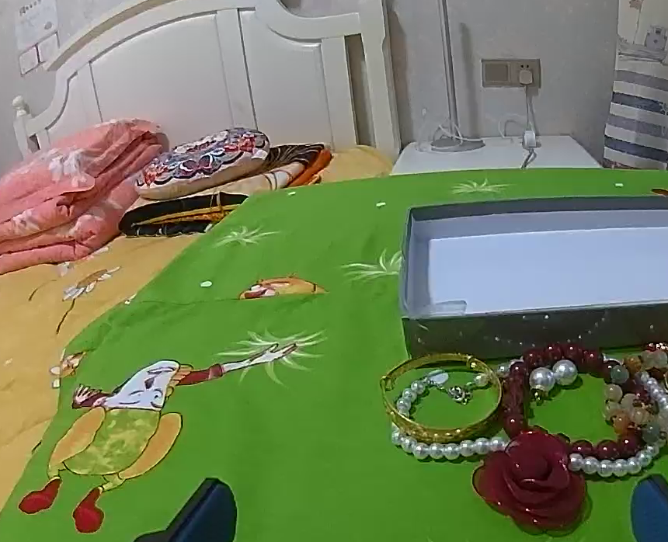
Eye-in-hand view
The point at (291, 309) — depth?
about 35.4 centimeters
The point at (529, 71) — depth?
about 127.2 centimeters
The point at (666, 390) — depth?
about 19.6 centimeters
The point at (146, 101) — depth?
about 155.5 centimeters
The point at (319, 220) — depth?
about 50.9 centimeters
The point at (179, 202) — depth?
about 114.0 centimeters
